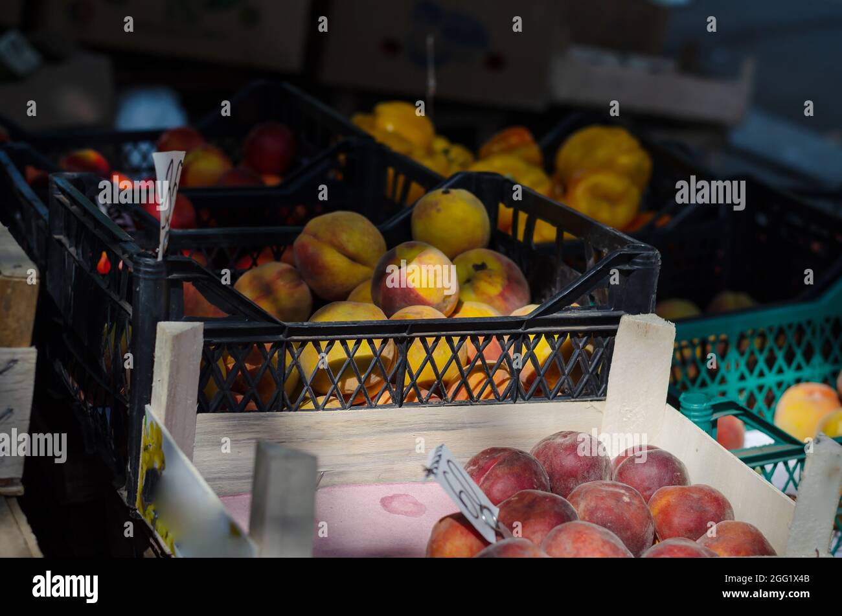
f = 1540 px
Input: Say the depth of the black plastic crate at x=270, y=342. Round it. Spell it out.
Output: one hundred twenty-five centimetres
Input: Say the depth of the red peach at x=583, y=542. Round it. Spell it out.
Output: one hundred fifteen centimetres
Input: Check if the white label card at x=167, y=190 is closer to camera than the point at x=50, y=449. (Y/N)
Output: Y
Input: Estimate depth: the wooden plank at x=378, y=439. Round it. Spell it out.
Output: one hundred twenty-nine centimetres
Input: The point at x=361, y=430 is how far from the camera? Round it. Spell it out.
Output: one hundred twenty-eight centimetres
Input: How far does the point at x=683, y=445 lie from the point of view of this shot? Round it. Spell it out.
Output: one hundred thirty-three centimetres
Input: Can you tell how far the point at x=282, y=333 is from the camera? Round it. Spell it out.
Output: one hundred twenty-five centimetres
